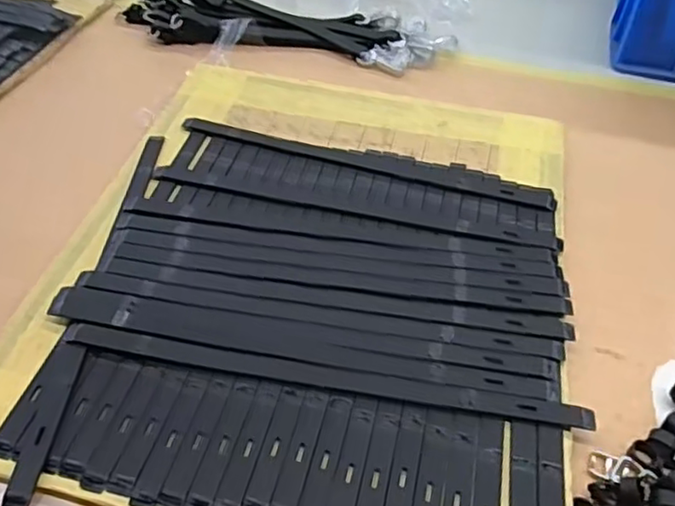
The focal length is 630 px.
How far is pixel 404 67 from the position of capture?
28.33 inches

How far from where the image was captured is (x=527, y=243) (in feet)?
1.695

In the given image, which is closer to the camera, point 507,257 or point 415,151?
point 507,257

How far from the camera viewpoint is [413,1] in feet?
2.708

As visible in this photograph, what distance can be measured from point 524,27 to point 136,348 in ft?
2.097

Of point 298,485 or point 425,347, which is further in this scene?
point 425,347

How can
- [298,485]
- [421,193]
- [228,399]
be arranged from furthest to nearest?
[421,193] → [228,399] → [298,485]

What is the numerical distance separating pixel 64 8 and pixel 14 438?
23.62 inches

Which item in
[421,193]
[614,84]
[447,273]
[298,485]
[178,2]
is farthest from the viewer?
[178,2]

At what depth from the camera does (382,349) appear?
440mm

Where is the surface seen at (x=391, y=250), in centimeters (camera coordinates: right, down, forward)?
(4.4, -0.2, 51.4)

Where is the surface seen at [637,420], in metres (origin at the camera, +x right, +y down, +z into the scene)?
(0.200, 0.112, 0.422)

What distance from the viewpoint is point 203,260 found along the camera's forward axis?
0.496 metres

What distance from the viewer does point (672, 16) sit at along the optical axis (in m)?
0.682

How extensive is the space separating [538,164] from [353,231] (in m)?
0.199

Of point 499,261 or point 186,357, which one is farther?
point 499,261

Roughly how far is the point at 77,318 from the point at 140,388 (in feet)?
0.254

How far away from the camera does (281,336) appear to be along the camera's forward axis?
0.448m

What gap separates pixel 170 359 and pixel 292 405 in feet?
0.298

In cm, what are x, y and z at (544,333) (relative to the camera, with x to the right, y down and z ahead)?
(14.7, 5.7, 44.9)

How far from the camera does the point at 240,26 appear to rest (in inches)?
29.15

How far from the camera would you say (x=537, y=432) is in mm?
398

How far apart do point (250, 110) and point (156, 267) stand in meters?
0.235
